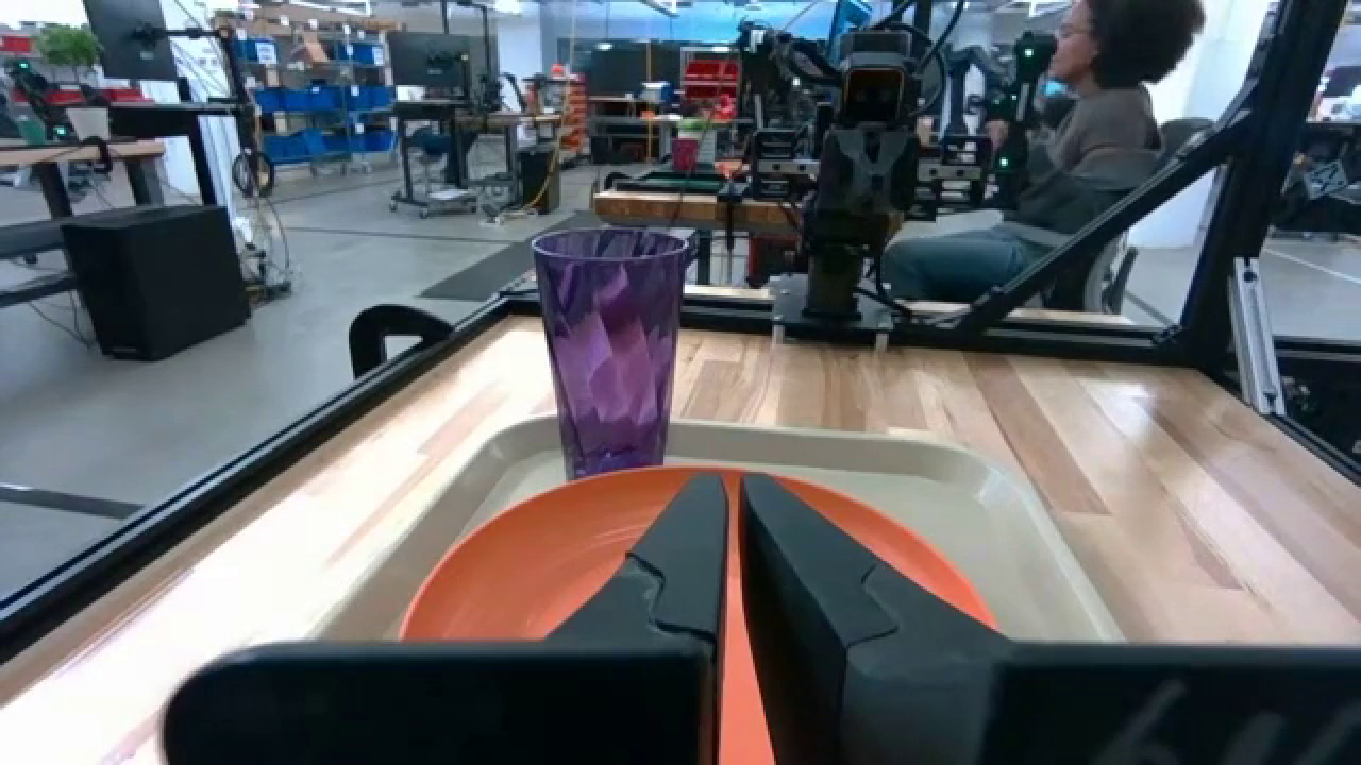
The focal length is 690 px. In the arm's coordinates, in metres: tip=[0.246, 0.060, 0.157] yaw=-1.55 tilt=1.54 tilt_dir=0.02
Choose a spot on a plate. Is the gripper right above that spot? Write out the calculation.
Plate: pixel (534, 564)
Where the gripper would land: below the picture
Error right in the picture ≈ -0.081 m
Error up in the picture ≈ 0.181 m
Picture right, in the arm's axes = (cos(yaw), sin(yaw)) = (cos(-1.55), sin(-1.55)) = (0.021, -1.000)
Picture up, in the arm's axes = (-sin(yaw), cos(yaw)) = (1.000, 0.021)
Move = error right · picture right + error up · picture up = -0.081 · (0.021, -1.000) + 0.181 · (1.000, 0.021) = (0.179, 0.085) m
New position = tip + move = (0.246, 0.060) + (0.179, 0.085) = (0.425, 0.145) m
Length of the move = √(0.179² + 0.085²) = 0.198 m
Lined up (within 0.02 m)? 0.198 ≥ 0.02, so no
